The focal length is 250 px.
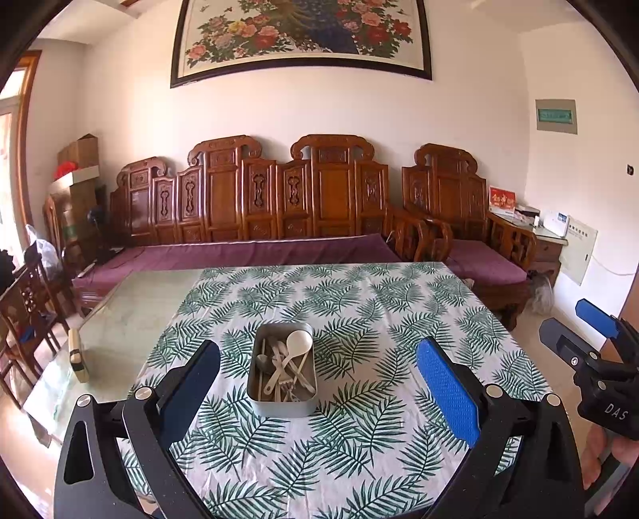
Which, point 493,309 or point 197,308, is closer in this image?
point 197,308

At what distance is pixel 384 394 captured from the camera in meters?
0.421

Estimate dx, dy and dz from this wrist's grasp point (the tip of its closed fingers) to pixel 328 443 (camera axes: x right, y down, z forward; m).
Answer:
(0.015, 0.248, 0.203)

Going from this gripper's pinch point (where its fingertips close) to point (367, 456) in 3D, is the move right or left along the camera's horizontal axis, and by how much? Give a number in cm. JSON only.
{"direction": "right", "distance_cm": 7.7}

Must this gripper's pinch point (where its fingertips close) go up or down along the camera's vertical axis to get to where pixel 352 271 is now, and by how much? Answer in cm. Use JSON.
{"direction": "up", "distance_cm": 3.5}

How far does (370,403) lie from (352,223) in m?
1.235

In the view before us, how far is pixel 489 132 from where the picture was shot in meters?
1.318

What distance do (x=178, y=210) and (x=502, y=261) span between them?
2106mm

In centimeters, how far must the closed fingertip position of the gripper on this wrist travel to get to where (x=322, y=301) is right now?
57.8

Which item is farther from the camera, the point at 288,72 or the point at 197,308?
the point at 288,72

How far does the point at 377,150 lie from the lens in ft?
4.684

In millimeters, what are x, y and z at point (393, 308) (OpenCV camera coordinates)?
(211, 104, 671)

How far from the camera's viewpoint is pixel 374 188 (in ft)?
4.789

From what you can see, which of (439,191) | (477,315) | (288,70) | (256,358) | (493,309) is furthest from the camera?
(439,191)

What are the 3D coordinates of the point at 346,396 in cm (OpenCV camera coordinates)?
(5.2, 23.5, 42.1)

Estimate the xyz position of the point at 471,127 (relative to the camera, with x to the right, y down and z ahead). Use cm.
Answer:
(112.1, -106.4, 131.4)

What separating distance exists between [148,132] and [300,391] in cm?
192.6

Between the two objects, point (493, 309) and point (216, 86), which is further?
point (216, 86)

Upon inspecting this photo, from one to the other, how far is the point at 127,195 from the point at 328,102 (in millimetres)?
1605

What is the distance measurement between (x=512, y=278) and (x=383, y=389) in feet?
3.671

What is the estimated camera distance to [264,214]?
4.844 ft

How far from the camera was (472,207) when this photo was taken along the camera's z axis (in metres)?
1.482

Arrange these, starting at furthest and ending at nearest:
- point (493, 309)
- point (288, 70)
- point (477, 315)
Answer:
point (288, 70) > point (493, 309) > point (477, 315)

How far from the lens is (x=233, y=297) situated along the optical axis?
2.369 feet

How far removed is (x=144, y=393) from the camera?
0.064 metres

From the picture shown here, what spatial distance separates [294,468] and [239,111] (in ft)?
5.689

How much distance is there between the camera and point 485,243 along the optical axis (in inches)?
58.57
